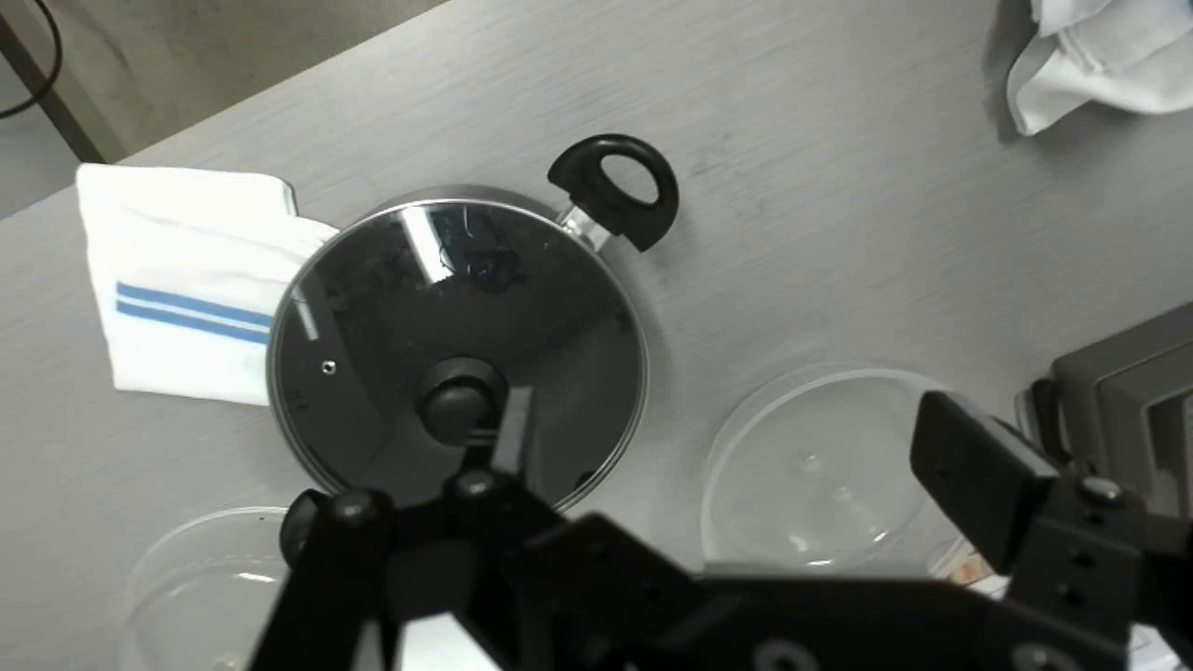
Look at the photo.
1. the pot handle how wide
A grasp on the pot handle requires a jaw opening of about 7.9 centimetres.
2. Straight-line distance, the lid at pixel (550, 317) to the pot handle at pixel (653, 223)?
The lid and the pot handle sit about 8.9 centimetres from each other.
